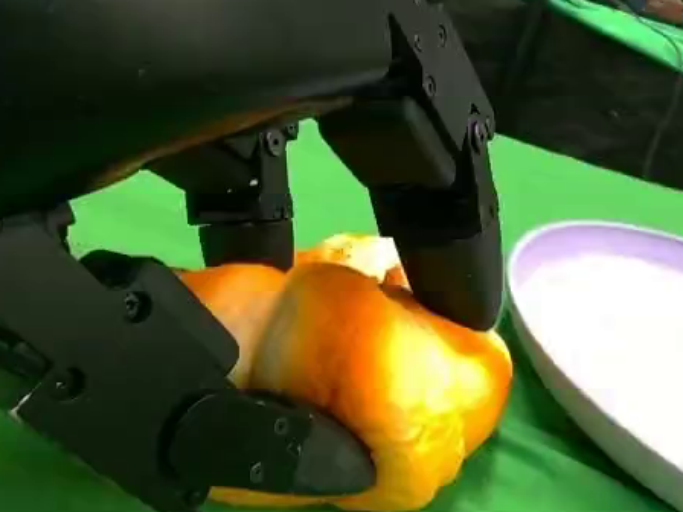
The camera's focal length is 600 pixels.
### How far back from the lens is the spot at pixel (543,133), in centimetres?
It's about 88.2cm away.

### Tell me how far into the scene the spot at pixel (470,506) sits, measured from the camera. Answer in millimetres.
The spot at pixel (470,506) sits about 149mm away.

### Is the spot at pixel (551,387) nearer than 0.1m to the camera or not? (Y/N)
N

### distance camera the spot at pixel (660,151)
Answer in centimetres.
84.3cm from the camera.

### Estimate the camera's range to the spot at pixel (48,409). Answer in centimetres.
I'd say 7.8cm.

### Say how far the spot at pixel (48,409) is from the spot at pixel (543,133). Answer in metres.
Estimated: 0.897m.

